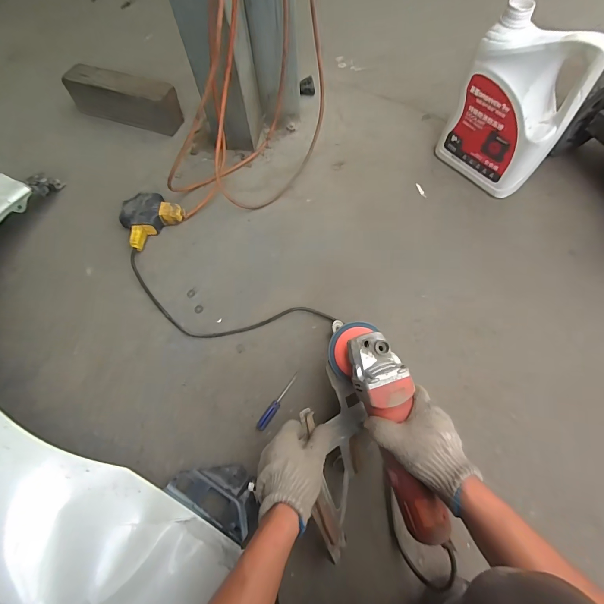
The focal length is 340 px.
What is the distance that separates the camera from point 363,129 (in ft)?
2.892

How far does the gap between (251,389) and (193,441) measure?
0.426 ft

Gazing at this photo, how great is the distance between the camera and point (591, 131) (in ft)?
2.396

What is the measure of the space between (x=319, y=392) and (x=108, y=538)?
36.4cm

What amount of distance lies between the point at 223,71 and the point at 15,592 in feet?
2.756

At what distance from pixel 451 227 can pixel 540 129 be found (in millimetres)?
230

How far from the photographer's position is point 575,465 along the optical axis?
0.537m

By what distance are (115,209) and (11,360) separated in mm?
387

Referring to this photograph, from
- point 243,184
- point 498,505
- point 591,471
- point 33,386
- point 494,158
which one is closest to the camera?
point 498,505

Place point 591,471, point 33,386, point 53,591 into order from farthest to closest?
point 33,386 > point 591,471 > point 53,591

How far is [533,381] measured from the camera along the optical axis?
622 millimetres

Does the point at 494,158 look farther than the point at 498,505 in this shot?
Yes

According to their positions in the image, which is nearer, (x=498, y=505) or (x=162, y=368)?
(x=498, y=505)

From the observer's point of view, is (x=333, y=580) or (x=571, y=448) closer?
(x=333, y=580)

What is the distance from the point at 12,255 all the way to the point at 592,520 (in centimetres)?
110.6

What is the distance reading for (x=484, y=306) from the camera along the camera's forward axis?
2.340 feet

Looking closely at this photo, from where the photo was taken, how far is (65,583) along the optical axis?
0.439 metres

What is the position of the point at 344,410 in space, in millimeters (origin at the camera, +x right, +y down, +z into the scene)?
(64, 165, 523)

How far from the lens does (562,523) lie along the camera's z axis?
20.47 inches

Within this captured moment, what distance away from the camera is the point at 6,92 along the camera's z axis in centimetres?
100.7

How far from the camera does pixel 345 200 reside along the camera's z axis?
792mm

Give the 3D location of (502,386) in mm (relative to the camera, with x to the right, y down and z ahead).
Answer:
(364, 154, 626)

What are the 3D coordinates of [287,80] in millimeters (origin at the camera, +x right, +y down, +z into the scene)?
(-33, -506, 787)
